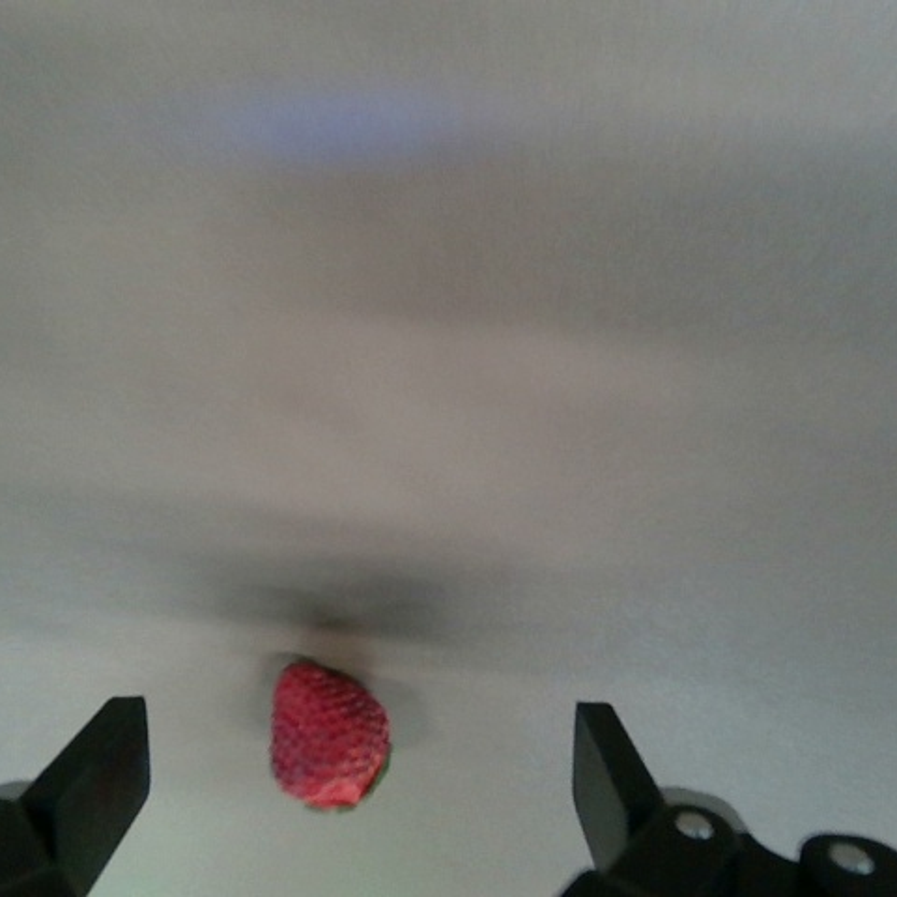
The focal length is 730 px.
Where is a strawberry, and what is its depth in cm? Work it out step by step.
Pixel: (329, 727)
Edge pixels: (330, 669), (330, 808)
Size in the image = 808 - 669 = 139 px
Actual size ~ 3.3 cm
Depth = focal length * actual size / size in the image = 730 * 3.3 / 139 = 17.3 cm
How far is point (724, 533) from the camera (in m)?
0.17
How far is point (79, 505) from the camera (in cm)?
17.0
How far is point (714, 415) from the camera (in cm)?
15.5
